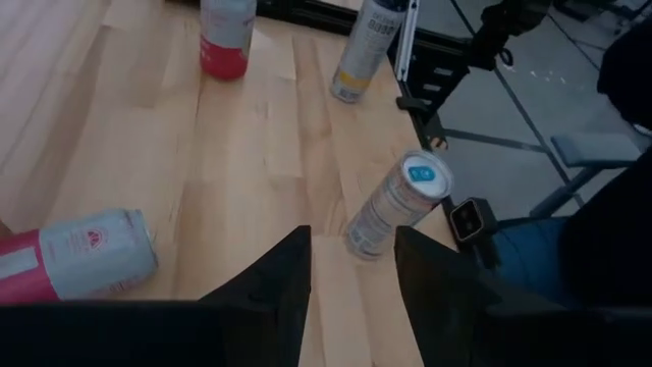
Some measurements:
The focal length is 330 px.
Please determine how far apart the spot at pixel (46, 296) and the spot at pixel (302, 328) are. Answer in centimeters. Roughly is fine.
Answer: 23 cm
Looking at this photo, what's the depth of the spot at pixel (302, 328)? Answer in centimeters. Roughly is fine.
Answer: 9 cm
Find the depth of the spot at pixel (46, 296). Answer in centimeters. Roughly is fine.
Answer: 22 cm
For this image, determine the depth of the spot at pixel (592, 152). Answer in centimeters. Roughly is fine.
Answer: 74 cm
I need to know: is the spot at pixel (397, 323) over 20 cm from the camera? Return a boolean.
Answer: true
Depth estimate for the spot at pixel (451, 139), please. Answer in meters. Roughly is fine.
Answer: 2.16 m
